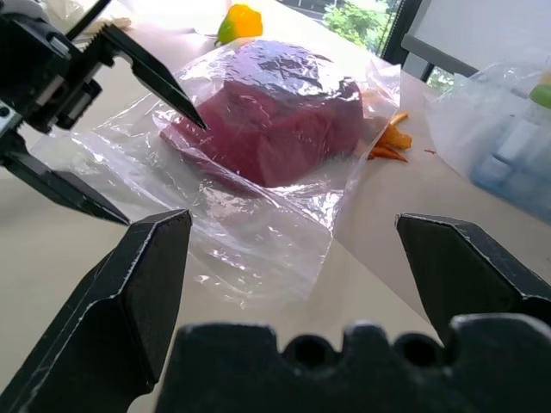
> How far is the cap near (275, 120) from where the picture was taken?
about 0.300 metres
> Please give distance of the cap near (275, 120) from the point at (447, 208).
about 0.205 metres
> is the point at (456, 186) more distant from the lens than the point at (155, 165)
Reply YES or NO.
YES
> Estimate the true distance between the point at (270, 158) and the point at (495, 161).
about 0.256 metres
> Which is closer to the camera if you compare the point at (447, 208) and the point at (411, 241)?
the point at (411, 241)
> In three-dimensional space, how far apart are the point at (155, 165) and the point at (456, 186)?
about 0.328 metres
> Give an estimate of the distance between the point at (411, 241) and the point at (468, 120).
about 0.351 metres
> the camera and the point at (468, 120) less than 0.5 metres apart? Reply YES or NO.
YES
